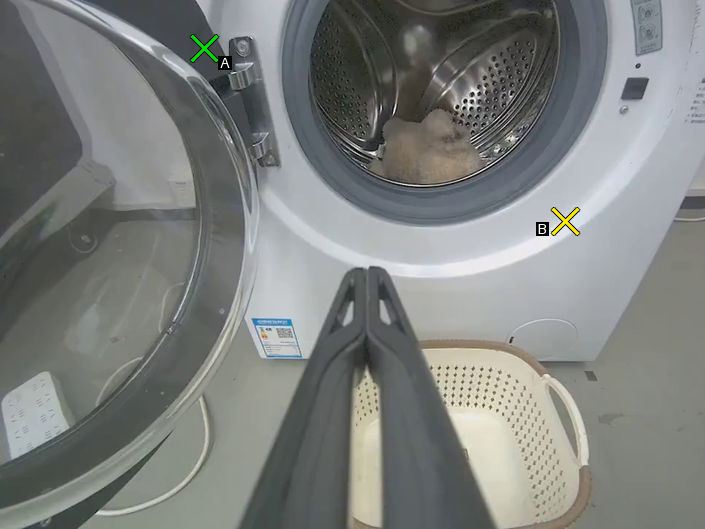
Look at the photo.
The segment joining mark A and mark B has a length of 45.1 centimeters.
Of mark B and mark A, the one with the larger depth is mark B.
